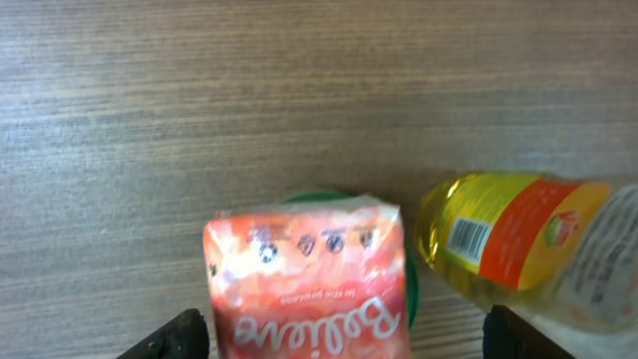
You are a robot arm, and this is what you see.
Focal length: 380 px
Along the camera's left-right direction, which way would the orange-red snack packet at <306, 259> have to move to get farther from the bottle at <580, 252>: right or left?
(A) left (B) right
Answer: A
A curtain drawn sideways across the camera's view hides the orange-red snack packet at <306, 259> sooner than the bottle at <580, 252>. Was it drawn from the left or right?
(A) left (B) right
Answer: A
